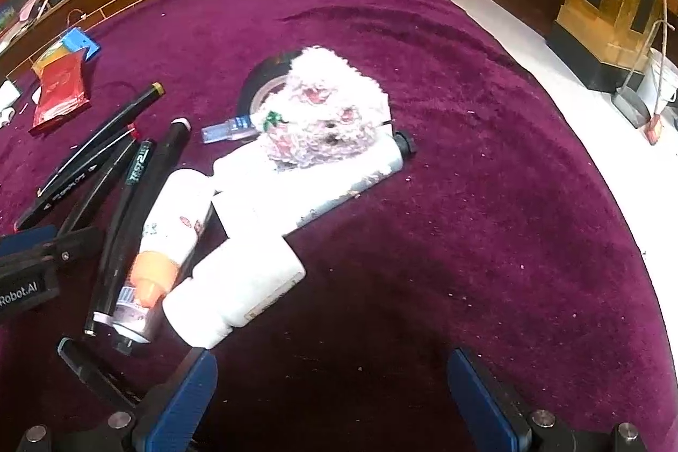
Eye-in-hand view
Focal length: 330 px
**What distance separates the white bottle @ x=235, y=292 from the camera in mm?**
127

**Teleop here, how wide is the white bottle @ x=235, y=292 so I can set the jaws in mm?**
33

**How far is the pink plush toy @ x=321, y=112 from me, looking through this camera in mm?**
121

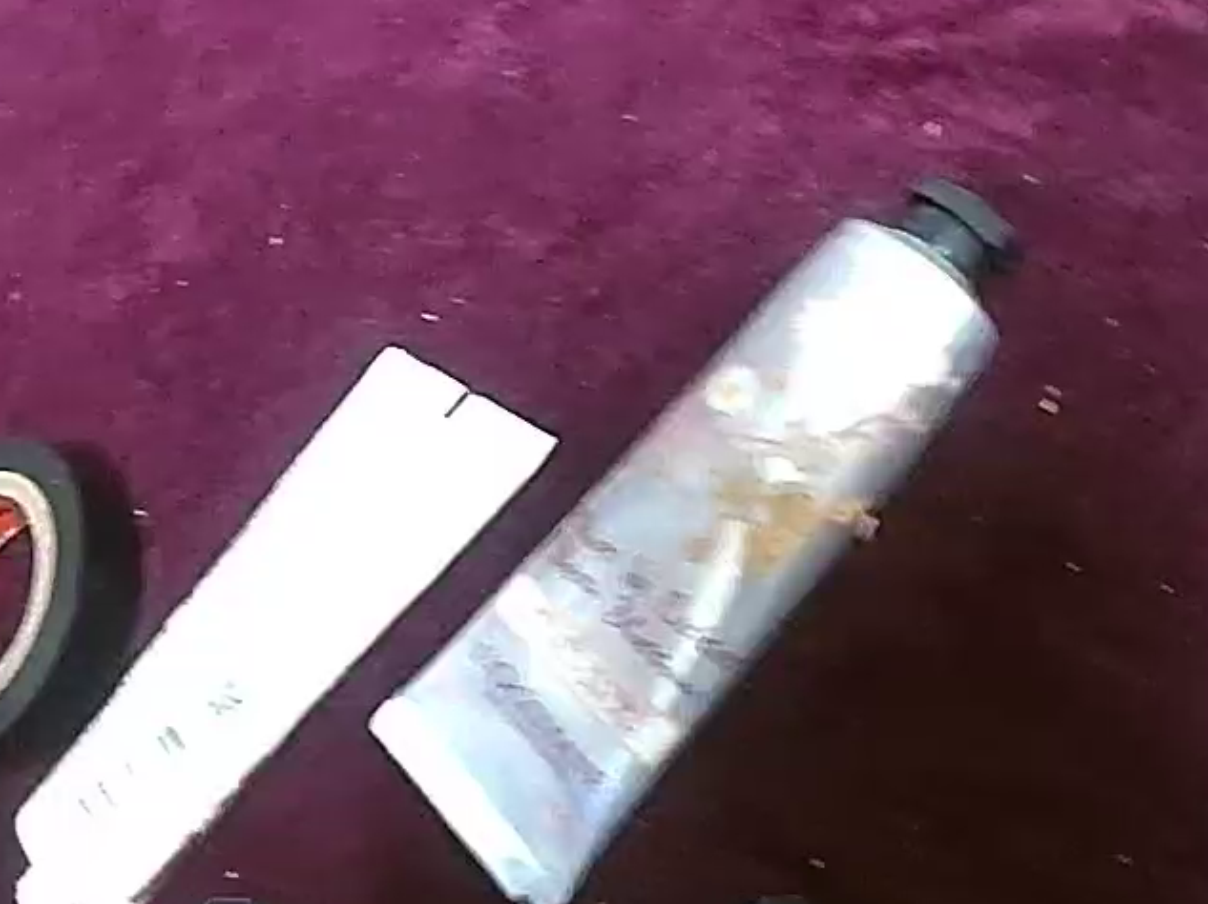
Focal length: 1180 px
**What distance separates the silver tube @ x=714, y=544 from the camera in mm?**
137

**Teleop here, how wide is the silver tube @ x=714, y=544 so I can set the jaws in mm?**
28

**How far is the white tube @ x=285, y=639 from me, looking through this camera in mm?**
167

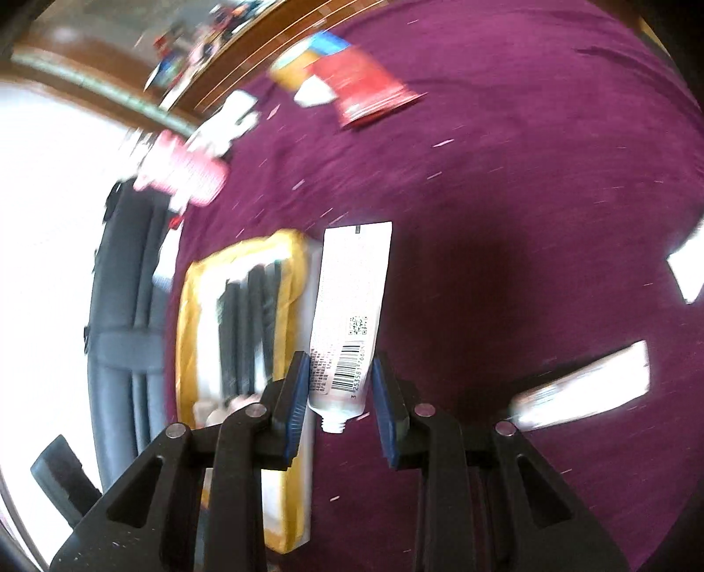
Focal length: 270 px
**What distance separates the white tube @ x=350, y=308 from the camera in mm?**
119

**Teleop here, how wide is the white tube @ x=350, y=308 so I can set the jaws in mm?**
29

**How far is the purple table @ x=506, y=198 from me, looking through this camera in mm?**
161

